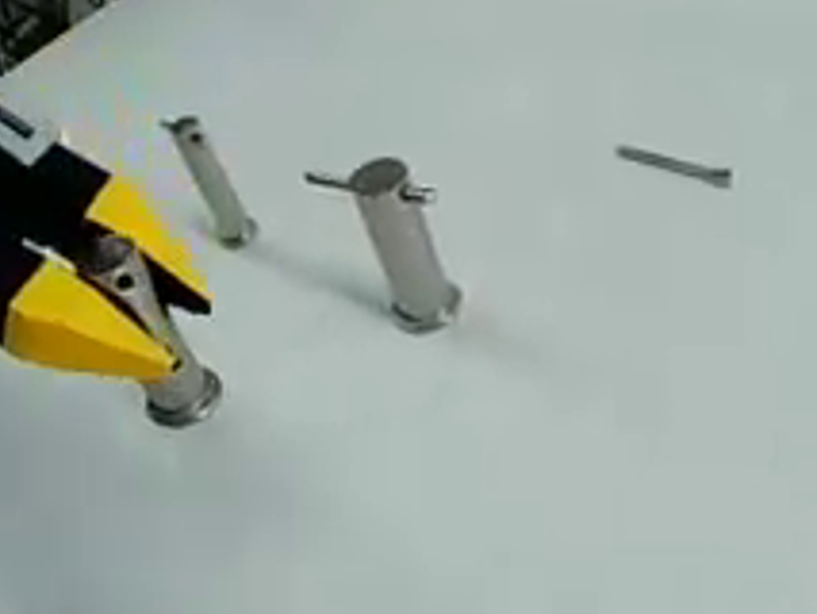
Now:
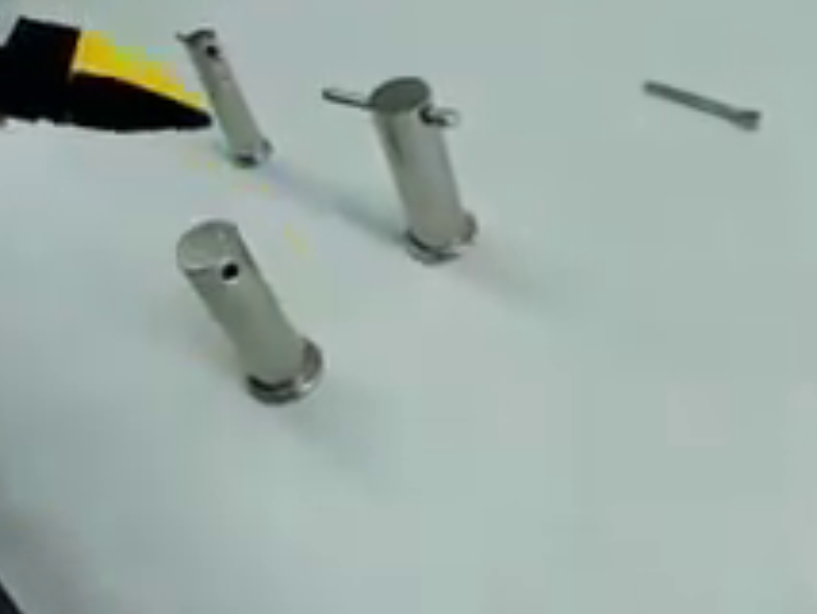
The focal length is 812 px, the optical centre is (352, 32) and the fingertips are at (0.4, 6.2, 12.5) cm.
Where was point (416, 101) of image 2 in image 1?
[394, 181]
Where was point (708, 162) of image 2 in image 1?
[683, 220]
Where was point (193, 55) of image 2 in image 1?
[178, 142]
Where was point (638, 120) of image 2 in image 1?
[613, 185]
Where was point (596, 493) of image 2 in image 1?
[585, 543]
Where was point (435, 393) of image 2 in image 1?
[426, 456]
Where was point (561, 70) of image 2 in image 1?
[535, 136]
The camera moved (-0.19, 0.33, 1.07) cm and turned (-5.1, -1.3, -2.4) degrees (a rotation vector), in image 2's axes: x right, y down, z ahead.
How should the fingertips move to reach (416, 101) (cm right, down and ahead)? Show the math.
Match in image 1: (394, 181)
Lens distortion: small
With the camera's turn undone = (394, 181) rotated by (5.1, 1.3, 2.4) degrees = (407, 109)
Disparity in x = 407 - 416 = -9 px, too small to triangulate
Estimated depth ≈ 24.5 cm
Right of the camera = (x - centre x) * depth / focal length = (416 - 352) * 24.5 / 812 = 1.9 cm
Down from the camera = (y - centre y) * depth / focal length = (101 - 32) * 24.5 / 812 = 2.1 cm
Offset = (right, down, depth) - fingertips = (1.9, 2.1, 24.5) - (0.4, 6.2, 12.5) = (1.5, -4.1, 12.0) cm
Between the fingers? no
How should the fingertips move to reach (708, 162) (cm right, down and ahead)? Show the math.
Match in image 1: (683, 220)
Lens distortion: too large to triangulate
Estimated depth ≈ 27.4 cm
Right of the camera ≈ 13.0 cm
Down from the camera ≈ 4.7 cm
Offset = (right, down, depth) - fingertips = (13.0, 4.7, 27.4) - (0.4, 6.2, 12.5) = (12.6, -1.5, 14.9) cm
Between the fingers? no
